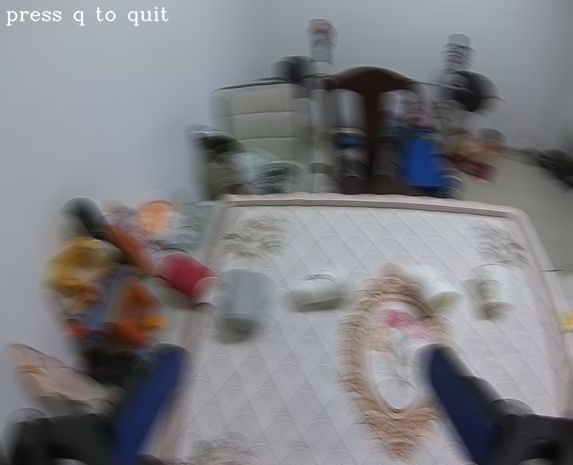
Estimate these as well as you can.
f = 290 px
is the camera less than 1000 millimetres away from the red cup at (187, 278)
yes
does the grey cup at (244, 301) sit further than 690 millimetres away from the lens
no
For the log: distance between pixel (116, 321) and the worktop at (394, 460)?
Around 559 millimetres, point to point.
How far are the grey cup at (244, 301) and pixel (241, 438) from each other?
Estimated: 254 millimetres.
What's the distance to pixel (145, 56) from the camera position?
I'd estimate 725 millimetres.
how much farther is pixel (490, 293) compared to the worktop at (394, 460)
Roughly 143 millimetres.
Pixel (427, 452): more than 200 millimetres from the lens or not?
yes
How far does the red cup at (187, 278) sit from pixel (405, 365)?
About 465 millimetres apart.
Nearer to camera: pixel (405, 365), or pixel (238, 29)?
Pixel (405, 365), it seems.
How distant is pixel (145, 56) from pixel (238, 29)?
Looks like 1035 millimetres.
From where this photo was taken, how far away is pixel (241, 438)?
Estimated at 399 millimetres.
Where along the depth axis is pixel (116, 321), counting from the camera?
That's 461 millimetres.
